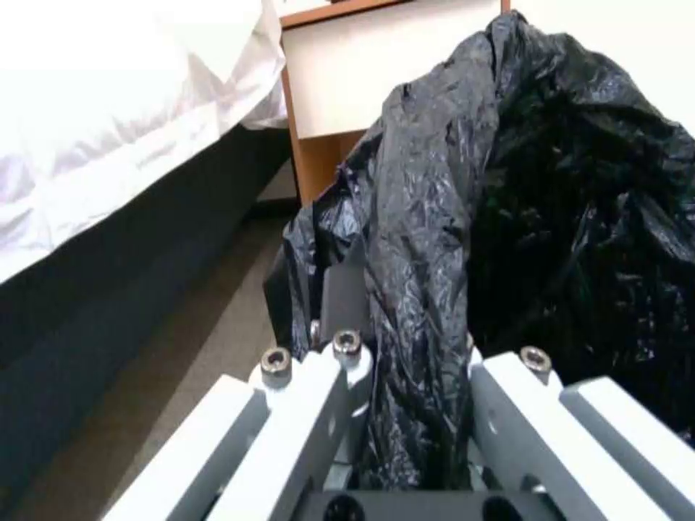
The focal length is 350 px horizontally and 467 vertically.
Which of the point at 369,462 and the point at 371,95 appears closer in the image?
the point at 369,462

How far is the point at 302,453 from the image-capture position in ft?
0.223

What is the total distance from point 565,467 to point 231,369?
0.686 metres

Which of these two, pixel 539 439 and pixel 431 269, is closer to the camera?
pixel 539 439

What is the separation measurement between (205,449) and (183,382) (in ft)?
2.258

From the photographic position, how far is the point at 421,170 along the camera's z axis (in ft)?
0.333

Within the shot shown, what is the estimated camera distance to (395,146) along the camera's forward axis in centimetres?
10.7

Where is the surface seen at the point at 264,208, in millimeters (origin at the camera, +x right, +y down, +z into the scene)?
(-274, -133, 1205)

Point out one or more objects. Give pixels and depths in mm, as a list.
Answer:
- liner (434,253): 93 mm

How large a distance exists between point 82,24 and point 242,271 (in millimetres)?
672

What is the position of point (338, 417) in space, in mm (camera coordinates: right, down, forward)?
(-2, 29, 86)

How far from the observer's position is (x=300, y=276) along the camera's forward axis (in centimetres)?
13.8

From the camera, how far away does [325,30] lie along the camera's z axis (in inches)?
24.19

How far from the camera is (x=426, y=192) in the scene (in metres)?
0.099

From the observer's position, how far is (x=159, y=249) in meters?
0.478

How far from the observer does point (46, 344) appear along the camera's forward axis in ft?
1.095

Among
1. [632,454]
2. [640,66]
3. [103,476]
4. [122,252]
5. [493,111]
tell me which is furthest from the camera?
[640,66]

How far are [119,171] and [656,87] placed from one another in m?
1.142
